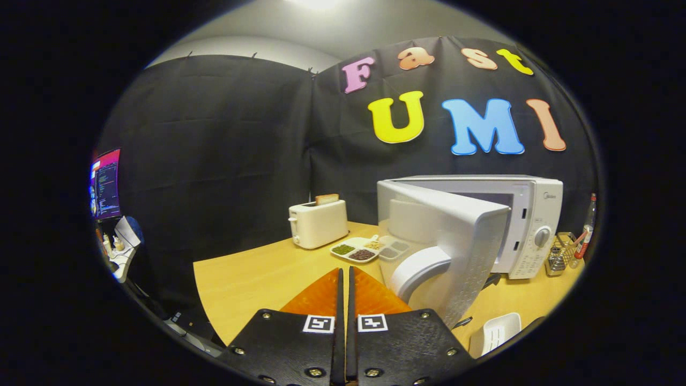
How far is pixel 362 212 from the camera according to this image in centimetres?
91.2

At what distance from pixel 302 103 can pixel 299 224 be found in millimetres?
999

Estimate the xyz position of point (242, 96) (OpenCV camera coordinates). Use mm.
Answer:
(-645, -725, 741)

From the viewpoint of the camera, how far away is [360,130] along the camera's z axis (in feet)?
2.877

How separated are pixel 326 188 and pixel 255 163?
1.489ft

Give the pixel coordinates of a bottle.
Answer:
[587, 230]

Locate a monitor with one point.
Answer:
[106,185]

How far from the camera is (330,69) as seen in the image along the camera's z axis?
0.967 m

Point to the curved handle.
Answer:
(415, 271)

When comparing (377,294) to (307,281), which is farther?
(307,281)

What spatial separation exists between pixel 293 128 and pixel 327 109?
10.57 inches

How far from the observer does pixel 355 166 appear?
3.016 ft

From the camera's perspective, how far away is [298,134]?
3.371 ft

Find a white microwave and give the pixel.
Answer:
[528, 225]

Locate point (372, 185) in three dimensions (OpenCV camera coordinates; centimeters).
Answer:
(12.2, -8.1, 86.6)

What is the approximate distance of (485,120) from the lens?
1.591 ft

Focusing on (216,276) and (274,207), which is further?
(274,207)

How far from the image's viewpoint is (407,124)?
720 millimetres

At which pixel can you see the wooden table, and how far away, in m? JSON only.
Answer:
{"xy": [252, 278], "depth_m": 0.380}

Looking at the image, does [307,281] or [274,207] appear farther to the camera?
[274,207]

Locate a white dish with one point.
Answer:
(496, 332)

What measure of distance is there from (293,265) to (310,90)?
1311 millimetres

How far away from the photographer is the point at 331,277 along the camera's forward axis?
12.6cm
